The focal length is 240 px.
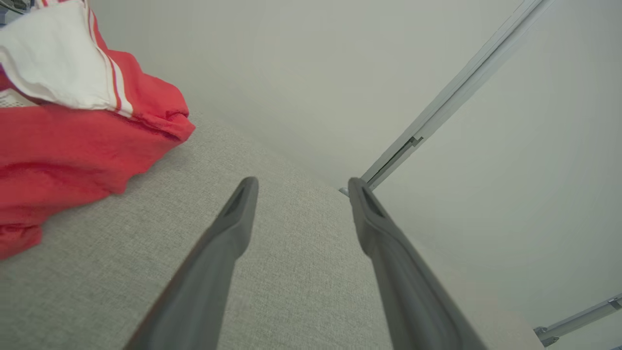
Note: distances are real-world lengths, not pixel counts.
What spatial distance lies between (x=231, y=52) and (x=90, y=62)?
1.601 ft

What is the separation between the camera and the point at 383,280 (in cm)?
6.9

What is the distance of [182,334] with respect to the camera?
53 millimetres

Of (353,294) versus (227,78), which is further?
(227,78)

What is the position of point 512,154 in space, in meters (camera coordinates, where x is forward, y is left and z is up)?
(0.660, -0.577, 0.039)

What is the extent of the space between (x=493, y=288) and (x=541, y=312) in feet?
0.884

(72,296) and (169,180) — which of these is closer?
(72,296)

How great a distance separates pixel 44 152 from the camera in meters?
0.149

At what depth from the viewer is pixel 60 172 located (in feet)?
0.525

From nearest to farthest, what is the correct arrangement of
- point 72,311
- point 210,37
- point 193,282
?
point 193,282, point 72,311, point 210,37

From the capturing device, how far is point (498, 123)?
63.0 centimetres

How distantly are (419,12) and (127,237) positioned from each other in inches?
26.71

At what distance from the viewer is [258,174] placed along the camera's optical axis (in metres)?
0.350

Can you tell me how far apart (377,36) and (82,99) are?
1.925 ft

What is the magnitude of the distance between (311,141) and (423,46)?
14.91 inches

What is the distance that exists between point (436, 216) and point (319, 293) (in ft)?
2.238

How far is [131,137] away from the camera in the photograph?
20.5 centimetres

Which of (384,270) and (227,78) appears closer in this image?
(384,270)

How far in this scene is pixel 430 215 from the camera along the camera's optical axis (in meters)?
0.793

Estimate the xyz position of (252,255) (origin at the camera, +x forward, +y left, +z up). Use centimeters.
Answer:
(23.7, 5.8, -8.7)

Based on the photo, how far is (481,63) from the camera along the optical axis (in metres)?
0.576

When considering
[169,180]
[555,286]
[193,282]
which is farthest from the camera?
[555,286]

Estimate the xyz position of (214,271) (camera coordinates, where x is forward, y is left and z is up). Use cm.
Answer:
(6.8, 2.7, -3.0)
